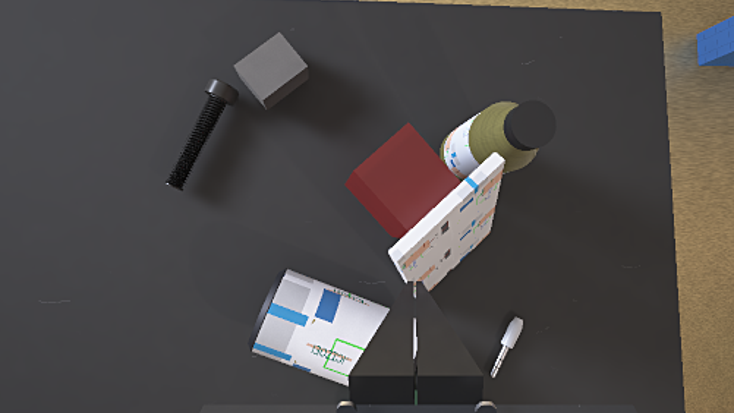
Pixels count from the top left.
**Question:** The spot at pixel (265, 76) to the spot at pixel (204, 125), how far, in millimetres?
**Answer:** Around 63 millimetres

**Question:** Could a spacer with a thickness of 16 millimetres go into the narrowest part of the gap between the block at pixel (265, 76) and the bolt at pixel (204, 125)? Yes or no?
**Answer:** No

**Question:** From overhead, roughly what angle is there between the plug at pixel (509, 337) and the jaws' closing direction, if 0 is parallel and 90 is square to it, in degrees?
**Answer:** Around 61 degrees

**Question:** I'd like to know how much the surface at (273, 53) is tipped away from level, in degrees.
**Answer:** Around 0 degrees

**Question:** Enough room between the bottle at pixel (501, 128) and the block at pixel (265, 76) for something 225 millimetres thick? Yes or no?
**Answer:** No

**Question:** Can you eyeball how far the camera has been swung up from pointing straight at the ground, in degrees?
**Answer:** Around 6 degrees

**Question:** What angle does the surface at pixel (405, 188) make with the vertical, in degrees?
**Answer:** Around 90 degrees

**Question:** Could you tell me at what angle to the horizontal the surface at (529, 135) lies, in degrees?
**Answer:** Around 0 degrees

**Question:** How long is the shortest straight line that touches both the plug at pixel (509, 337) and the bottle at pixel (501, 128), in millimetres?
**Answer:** Around 128 millimetres

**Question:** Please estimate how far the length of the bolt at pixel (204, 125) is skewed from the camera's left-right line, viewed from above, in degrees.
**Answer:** Around 65 degrees

